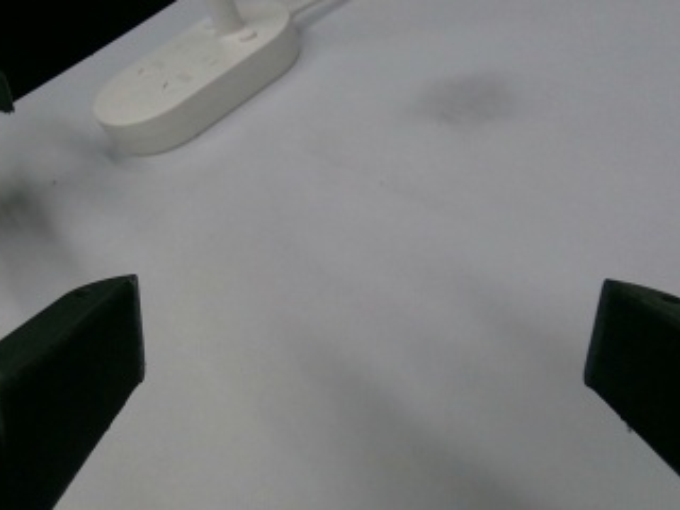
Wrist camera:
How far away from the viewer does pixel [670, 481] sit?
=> 15.4 centimeters.
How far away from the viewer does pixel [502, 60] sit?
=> 31.3 centimeters.
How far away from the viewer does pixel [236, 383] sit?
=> 21.1 centimeters.
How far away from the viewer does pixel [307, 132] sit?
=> 31.6 centimeters.
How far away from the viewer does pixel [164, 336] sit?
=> 23.7 centimeters.
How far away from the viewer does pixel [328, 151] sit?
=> 29.8 centimeters.
